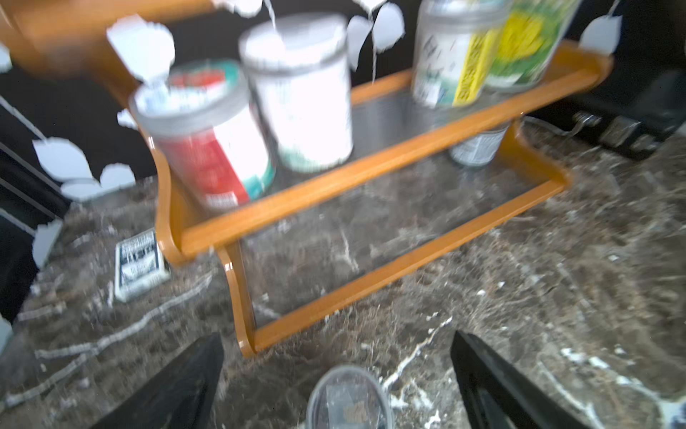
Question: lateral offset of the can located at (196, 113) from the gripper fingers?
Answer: left 9.3 cm

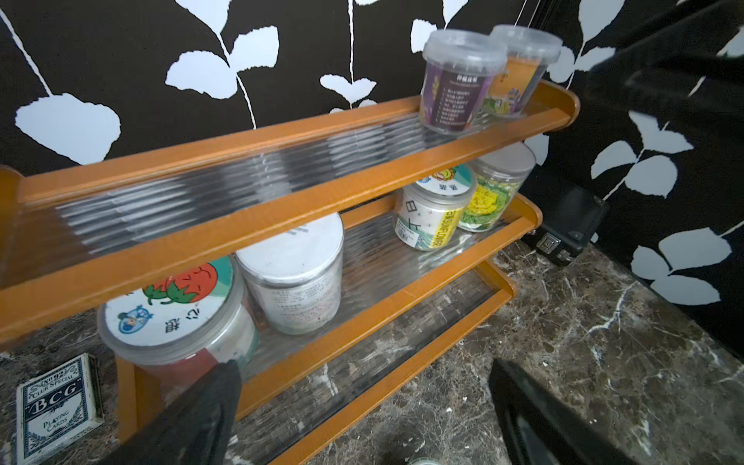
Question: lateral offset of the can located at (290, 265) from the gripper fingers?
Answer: left 5.3 cm

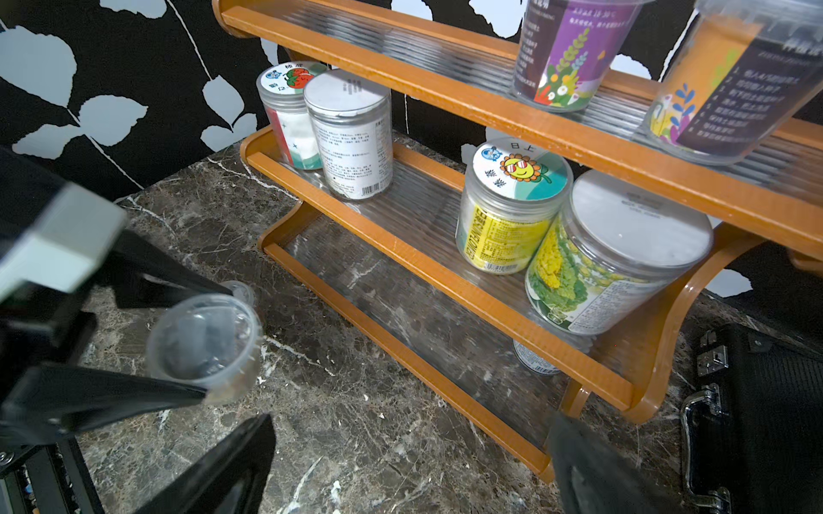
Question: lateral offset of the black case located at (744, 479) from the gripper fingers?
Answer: right 31.8 cm

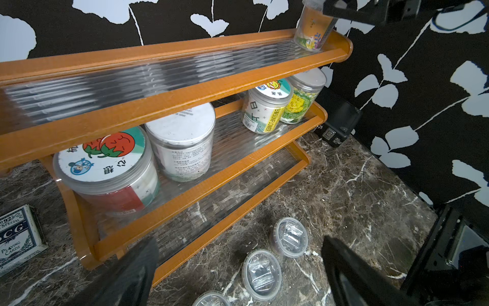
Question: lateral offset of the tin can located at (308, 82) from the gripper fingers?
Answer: right 12.7 cm

